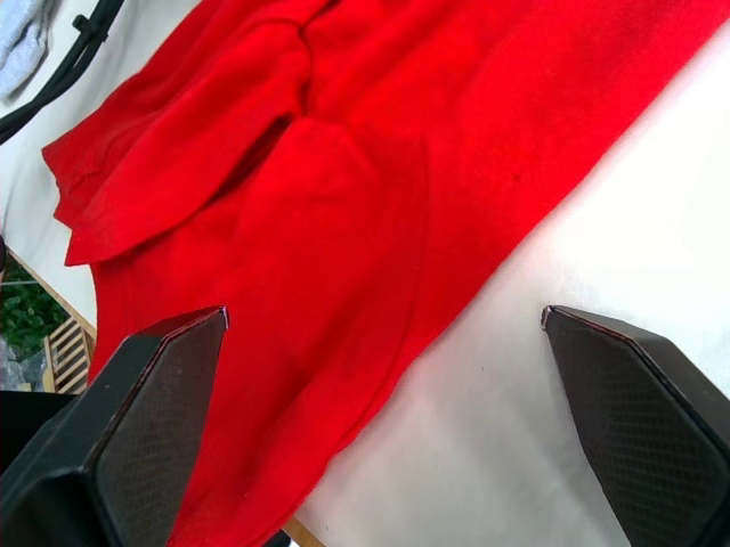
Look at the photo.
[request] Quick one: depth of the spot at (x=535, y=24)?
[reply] Roughly 10.7 centimeters from the viewpoint.
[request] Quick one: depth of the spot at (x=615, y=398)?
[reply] Roughly 7.5 centimeters from the viewpoint.
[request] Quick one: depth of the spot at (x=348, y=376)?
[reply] Roughly 11.0 centimeters from the viewpoint.
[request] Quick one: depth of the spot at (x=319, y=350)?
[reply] Roughly 11.9 centimeters from the viewpoint.
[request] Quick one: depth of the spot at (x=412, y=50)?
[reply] Roughly 13.0 centimeters from the viewpoint.
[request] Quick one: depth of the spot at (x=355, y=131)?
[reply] Roughly 13.5 centimeters from the viewpoint.
